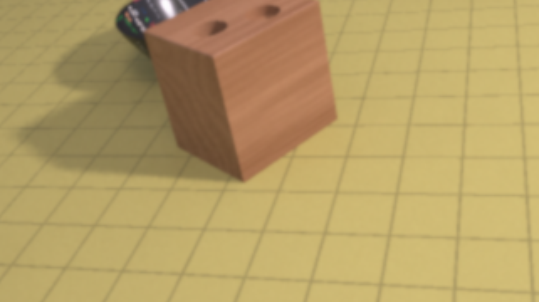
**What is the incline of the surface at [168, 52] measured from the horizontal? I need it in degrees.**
90°.

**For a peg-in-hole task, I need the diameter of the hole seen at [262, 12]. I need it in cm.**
1.7 cm.

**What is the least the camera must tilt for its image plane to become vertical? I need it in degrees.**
33°.

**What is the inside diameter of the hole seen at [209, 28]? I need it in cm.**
1.7 cm.

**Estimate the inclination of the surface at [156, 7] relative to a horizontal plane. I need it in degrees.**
63°.

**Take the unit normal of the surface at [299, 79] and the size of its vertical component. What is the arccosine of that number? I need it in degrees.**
90°.

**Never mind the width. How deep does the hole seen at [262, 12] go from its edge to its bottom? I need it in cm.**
0.5 cm.

